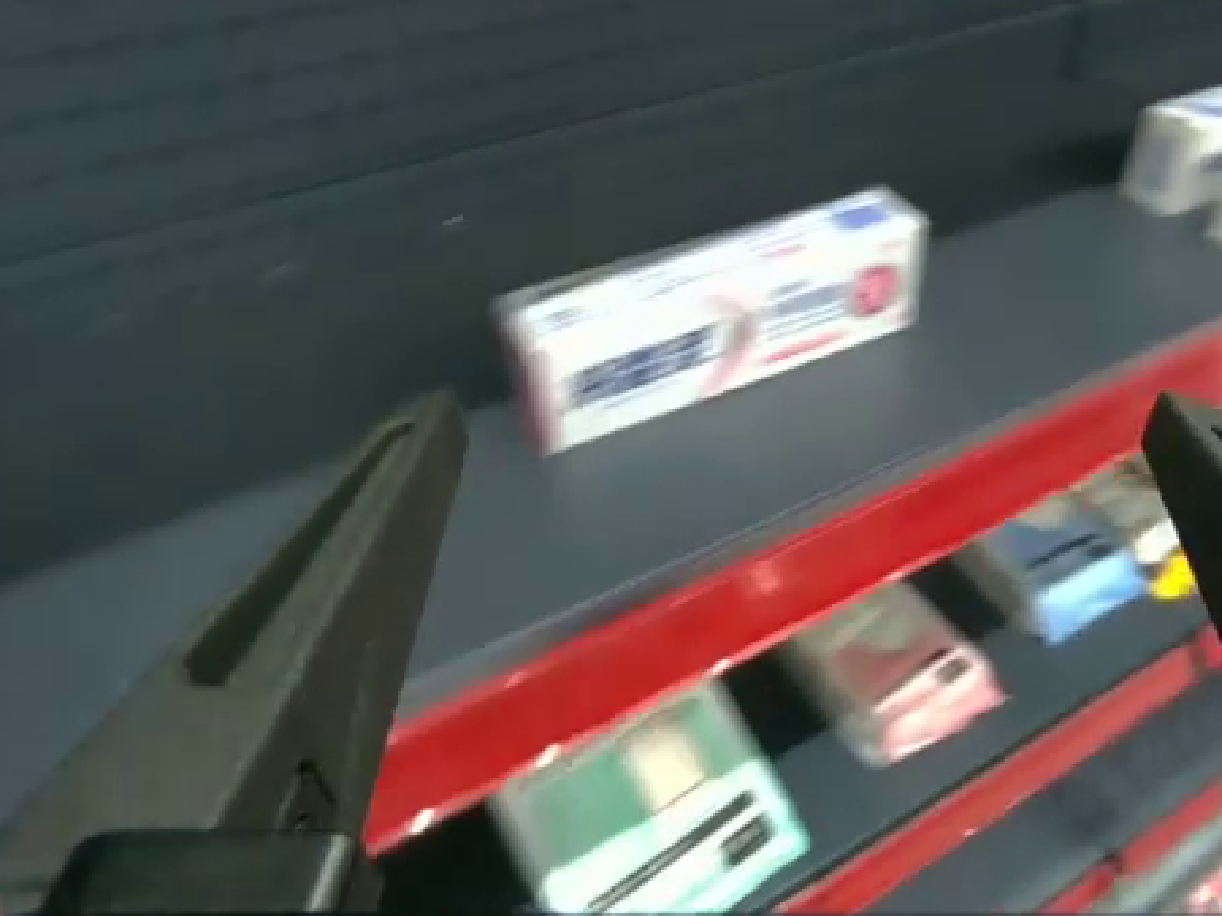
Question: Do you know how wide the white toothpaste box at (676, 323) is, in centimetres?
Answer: ~6.8 cm

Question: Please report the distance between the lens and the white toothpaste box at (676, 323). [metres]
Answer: ~0.377 m

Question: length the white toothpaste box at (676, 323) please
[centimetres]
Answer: ~19.2 cm

